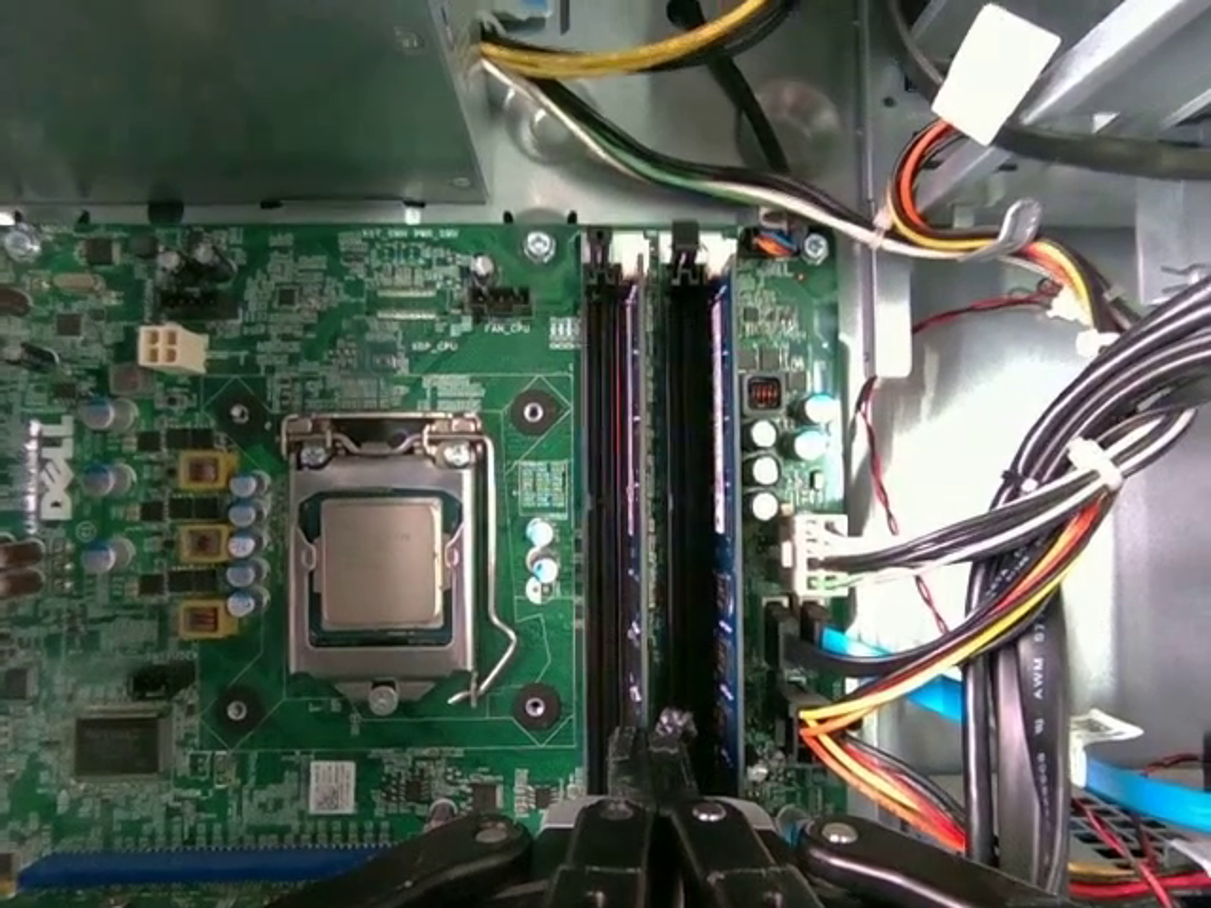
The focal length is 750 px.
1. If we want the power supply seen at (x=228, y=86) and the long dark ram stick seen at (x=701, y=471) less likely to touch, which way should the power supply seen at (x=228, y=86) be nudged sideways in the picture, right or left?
left
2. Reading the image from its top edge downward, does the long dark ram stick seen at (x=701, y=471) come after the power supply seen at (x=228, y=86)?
yes
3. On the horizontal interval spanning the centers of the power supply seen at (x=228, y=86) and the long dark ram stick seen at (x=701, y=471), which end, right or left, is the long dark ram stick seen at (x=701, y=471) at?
right
